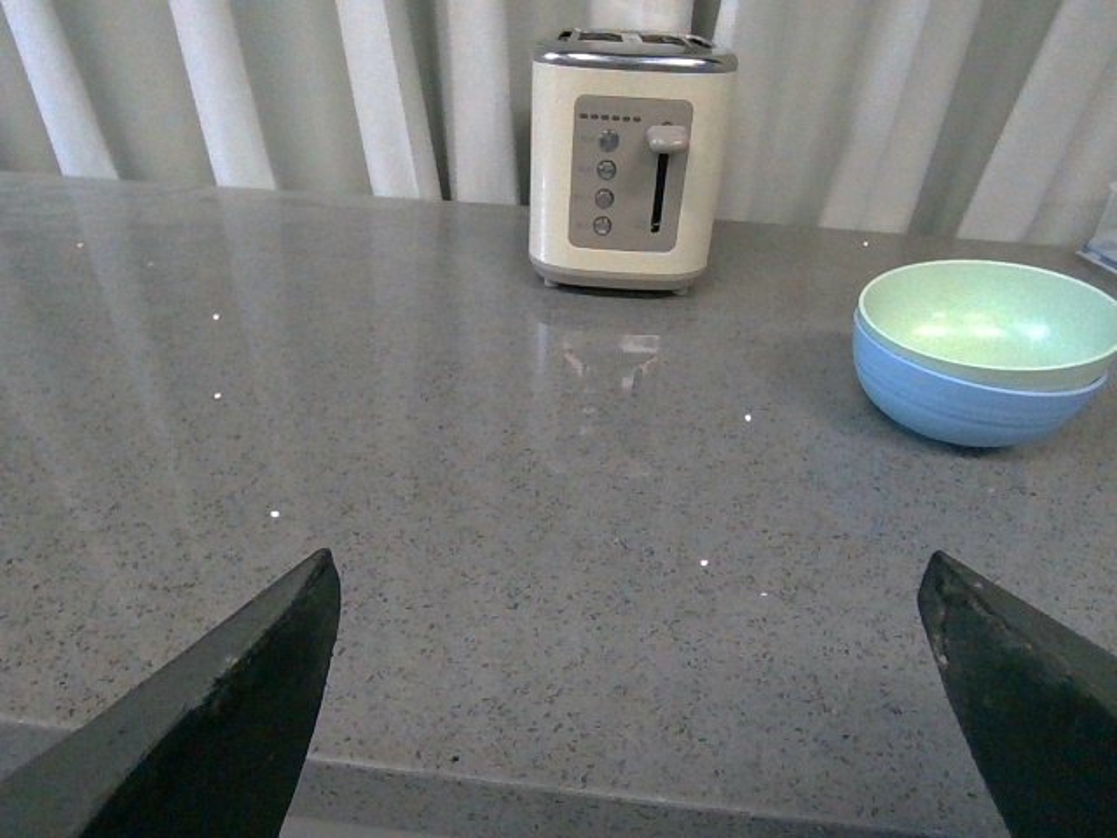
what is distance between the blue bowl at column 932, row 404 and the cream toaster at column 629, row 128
0.287 m
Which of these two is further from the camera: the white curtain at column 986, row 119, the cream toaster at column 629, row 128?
the white curtain
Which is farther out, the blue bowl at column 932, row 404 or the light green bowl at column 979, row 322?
the light green bowl
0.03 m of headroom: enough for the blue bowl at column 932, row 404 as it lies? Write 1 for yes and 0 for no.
0
